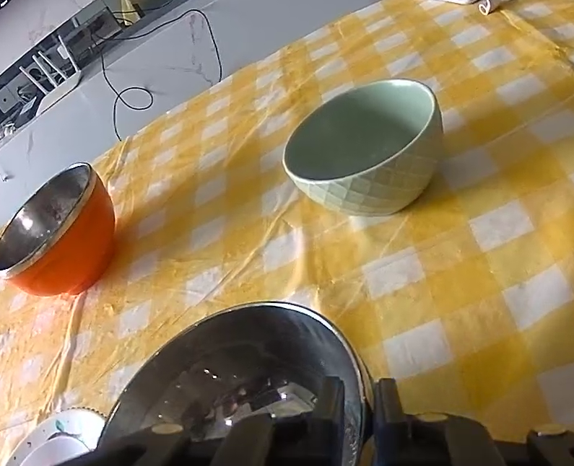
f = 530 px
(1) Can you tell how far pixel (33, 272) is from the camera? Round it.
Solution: about 15 inches
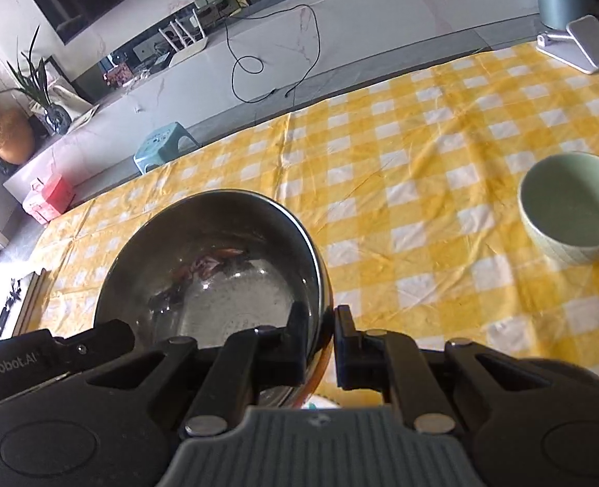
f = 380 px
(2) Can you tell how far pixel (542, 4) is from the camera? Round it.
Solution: about 39 inches
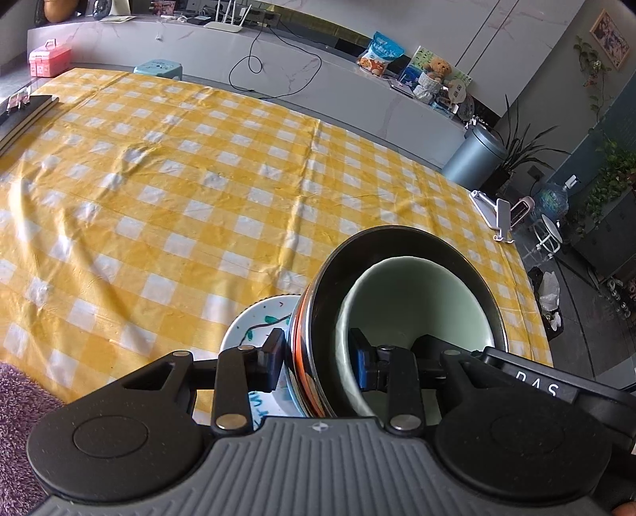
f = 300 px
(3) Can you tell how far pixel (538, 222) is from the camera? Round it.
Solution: about 65 inches
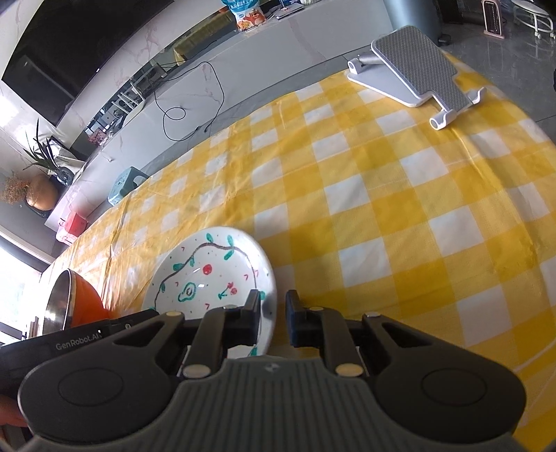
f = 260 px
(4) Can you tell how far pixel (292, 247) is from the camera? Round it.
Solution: about 7 inches
